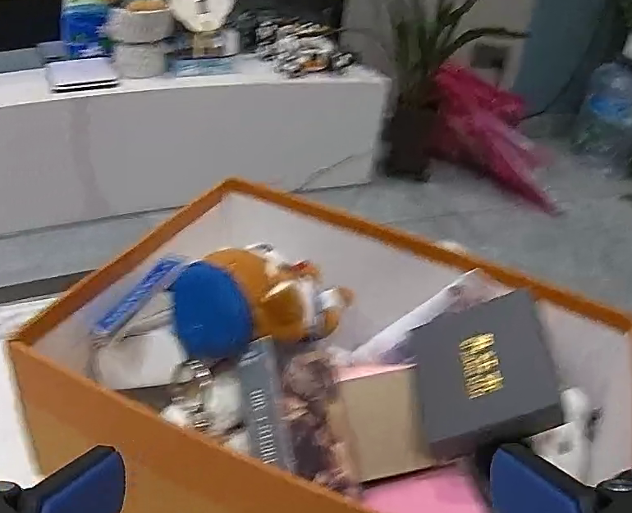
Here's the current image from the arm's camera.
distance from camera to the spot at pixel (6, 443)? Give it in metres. About 0.332 metres from the camera.
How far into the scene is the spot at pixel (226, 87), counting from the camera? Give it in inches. Around 52.2 inches.
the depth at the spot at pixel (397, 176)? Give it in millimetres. That's 1756 millimetres.
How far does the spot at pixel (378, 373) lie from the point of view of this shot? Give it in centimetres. Maybe 34.1 centimetres.
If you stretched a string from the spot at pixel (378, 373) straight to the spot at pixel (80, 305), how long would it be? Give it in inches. Around 6.6 inches, point to point.
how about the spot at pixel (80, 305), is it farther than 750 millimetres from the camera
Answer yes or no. No.
